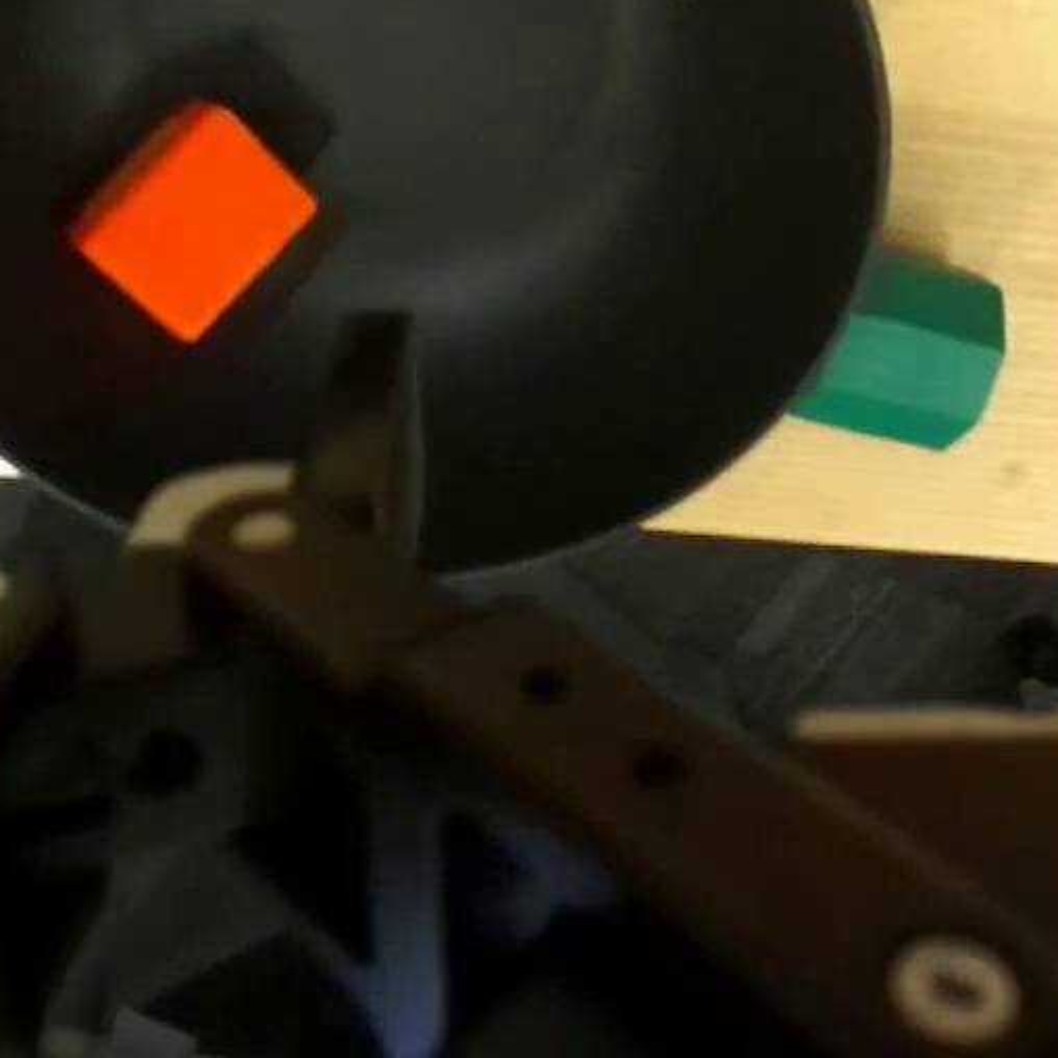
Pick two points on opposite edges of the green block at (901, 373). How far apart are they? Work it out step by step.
Physical span ≈ 3.9 cm
Edges: (875, 438), (947, 263)
Span in pixels = √((947 − 875)² + (438 − 263)²) = 189 px
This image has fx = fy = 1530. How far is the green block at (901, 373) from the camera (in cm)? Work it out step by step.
Distance from the camera = focal length × physical span / span in pixels = 1530 × 3.9 / 189 = 31.6 cm
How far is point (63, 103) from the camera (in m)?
0.29
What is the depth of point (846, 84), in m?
0.25
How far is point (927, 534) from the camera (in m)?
0.39
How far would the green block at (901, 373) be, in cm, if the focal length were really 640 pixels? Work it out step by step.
Distance from the camera = focal length × physical span / span in pixels = 640 × 3.9 / 189 = 13.2 cm
